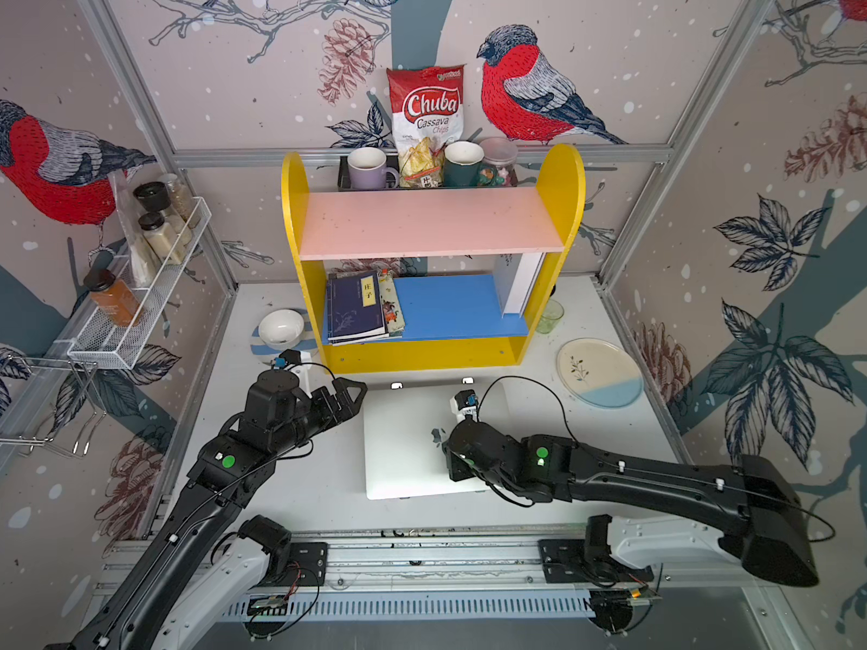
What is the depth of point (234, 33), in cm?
77.5
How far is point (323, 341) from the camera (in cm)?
91.3
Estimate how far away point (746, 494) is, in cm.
43.0
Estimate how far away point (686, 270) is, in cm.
93.4
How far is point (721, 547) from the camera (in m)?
0.48
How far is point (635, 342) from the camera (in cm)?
113.7
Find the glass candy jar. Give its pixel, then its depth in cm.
(500, 153), 85.8 cm
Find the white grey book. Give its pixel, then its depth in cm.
(525, 279), 86.1 cm
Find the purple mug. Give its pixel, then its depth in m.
(369, 170), 0.826 m
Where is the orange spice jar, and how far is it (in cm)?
(111, 293), 66.0 cm
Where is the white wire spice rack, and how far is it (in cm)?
(56, 401), 66.2 cm
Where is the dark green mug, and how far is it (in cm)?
(462, 162), 81.4 cm
